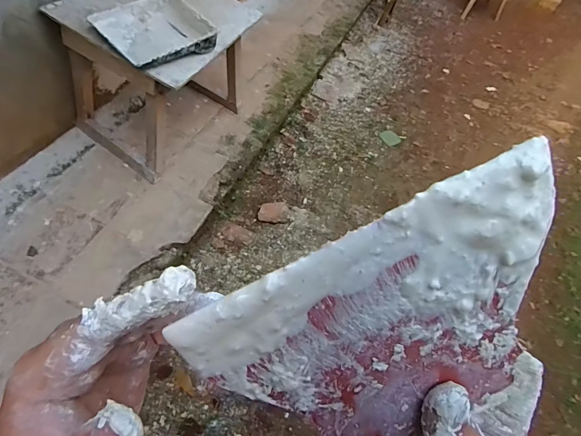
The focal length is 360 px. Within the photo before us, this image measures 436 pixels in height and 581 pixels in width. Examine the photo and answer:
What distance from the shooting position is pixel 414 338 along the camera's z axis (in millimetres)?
125

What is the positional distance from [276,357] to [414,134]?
8.414 ft

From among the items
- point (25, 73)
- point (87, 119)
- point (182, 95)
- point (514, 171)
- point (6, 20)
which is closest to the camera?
point (514, 171)

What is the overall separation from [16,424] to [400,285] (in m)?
0.147

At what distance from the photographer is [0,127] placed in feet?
4.201

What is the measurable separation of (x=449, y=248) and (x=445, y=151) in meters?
2.575

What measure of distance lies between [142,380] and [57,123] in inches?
65.30

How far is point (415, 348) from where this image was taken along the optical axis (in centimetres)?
12.8

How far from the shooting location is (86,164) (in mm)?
1548

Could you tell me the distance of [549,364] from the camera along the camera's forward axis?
168.8cm

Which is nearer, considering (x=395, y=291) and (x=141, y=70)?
(x=395, y=291)

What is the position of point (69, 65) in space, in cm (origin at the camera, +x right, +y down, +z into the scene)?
(-85.3, -58.7, 140.6)

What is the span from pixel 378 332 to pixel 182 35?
151.1cm

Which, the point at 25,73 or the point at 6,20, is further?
the point at 25,73

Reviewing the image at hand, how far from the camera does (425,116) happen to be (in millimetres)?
2621

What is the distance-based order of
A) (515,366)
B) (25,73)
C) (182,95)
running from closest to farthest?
1. (515,366)
2. (25,73)
3. (182,95)

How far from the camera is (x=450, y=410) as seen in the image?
0.128 metres

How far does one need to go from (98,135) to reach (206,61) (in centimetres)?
63.5

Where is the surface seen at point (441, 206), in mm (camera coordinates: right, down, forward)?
(43, -3, 104)

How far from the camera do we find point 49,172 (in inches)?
58.03

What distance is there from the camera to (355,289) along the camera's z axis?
11.4 centimetres

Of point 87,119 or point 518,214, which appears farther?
point 87,119

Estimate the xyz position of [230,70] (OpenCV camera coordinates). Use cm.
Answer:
(-28.7, -70.6, 175.8)
